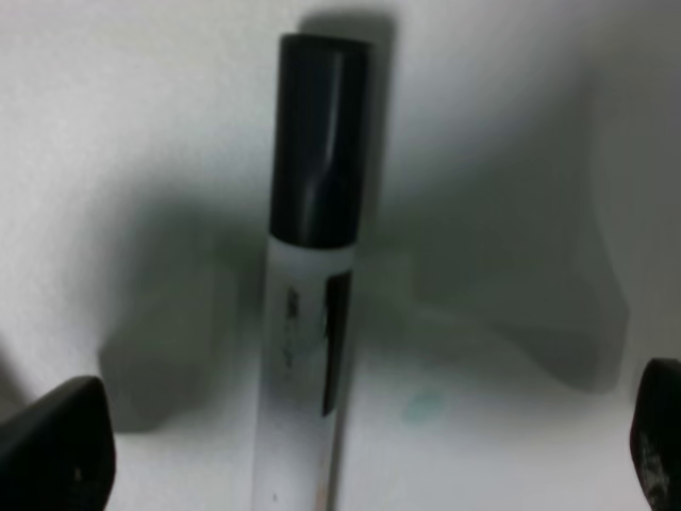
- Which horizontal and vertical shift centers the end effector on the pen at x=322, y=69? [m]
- Left by 0.007 m, then up by 0.065 m.
